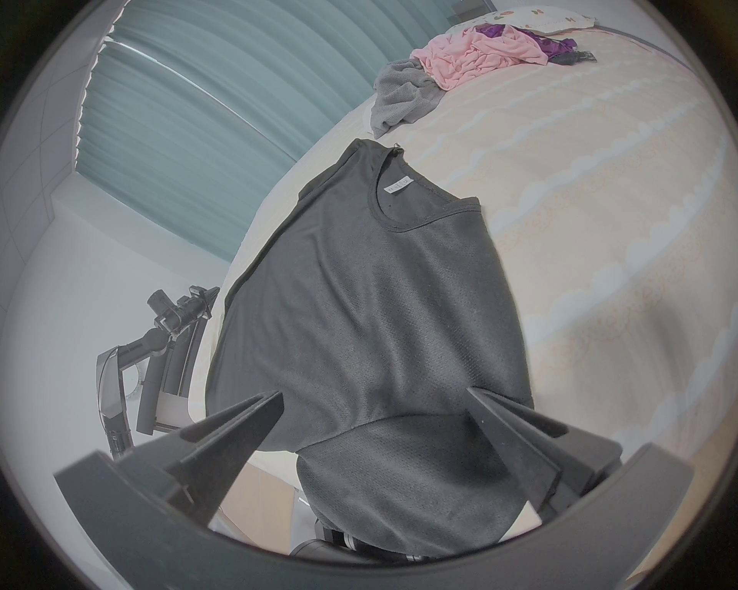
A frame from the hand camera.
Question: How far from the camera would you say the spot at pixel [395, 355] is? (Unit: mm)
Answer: 126 mm

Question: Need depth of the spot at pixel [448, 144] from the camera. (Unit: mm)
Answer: 192 mm

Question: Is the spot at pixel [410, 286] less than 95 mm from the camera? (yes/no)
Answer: No

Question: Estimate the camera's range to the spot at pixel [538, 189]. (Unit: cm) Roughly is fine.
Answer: 11 cm

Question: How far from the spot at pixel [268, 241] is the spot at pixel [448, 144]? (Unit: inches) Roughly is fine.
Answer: 17 in

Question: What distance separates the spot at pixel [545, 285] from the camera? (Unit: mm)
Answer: 89 mm

